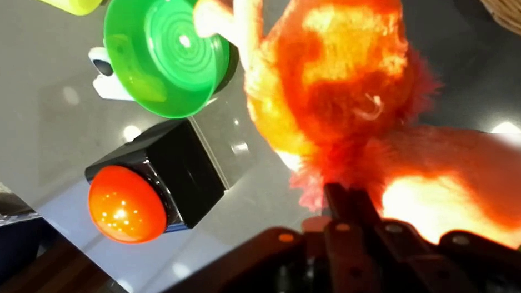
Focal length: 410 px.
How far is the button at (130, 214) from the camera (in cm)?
39.6
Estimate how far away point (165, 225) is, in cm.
40.9
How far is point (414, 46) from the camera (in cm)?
31.5
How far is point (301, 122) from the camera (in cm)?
16.6
